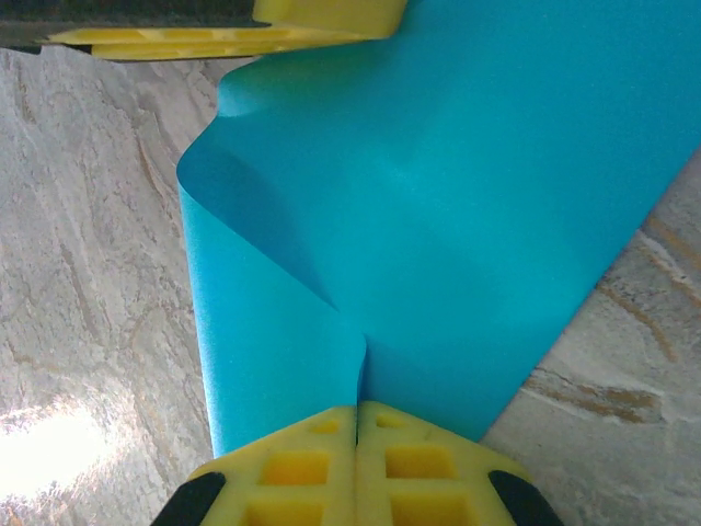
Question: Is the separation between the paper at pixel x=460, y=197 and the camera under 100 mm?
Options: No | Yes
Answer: Yes

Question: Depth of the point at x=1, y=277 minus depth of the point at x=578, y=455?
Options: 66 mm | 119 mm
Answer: 119 mm

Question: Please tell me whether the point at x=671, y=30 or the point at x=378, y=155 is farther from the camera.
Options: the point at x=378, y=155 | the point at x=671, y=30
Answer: the point at x=378, y=155

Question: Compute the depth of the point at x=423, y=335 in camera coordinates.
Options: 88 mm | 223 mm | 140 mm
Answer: 88 mm

